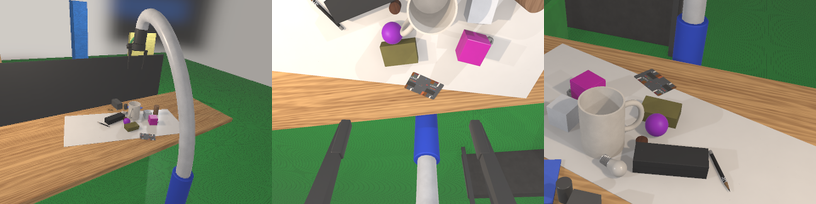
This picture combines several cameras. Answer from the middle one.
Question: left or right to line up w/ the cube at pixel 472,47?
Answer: right

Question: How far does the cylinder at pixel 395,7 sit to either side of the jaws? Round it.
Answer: left by 3 cm

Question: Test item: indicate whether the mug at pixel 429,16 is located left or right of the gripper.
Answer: right

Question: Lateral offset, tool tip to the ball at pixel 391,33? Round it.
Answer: left by 4 cm

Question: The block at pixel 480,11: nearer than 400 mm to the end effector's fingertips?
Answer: yes

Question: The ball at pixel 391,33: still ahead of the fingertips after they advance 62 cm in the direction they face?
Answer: no

